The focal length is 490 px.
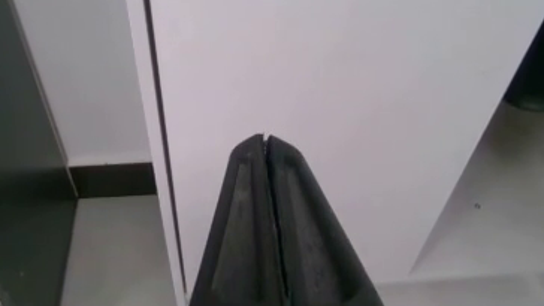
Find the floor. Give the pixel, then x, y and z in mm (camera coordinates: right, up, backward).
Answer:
(108, 257), at (-231, -148, -668)

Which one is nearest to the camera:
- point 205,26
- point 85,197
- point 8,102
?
point 205,26

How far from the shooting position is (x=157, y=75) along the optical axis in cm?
30.2

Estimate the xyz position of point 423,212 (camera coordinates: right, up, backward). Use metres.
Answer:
(0.133, -0.054, -0.446)

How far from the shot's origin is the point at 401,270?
1.712ft

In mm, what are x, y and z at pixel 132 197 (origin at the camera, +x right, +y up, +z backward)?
(-219, -70, -747)

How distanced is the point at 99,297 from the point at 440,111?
1.619 ft

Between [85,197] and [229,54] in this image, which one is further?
[85,197]

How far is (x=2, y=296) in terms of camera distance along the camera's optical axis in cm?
45.8

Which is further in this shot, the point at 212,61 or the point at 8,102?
the point at 8,102

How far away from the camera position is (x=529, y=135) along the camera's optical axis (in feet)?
2.241

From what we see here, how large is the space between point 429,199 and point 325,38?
0.660 feet

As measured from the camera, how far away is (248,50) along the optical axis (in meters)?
0.295

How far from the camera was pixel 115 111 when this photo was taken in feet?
2.110

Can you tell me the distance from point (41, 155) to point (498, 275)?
557 mm

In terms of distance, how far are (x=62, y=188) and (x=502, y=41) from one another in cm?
57.2

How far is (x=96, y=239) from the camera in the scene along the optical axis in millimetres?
688

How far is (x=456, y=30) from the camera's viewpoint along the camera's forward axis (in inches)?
12.14
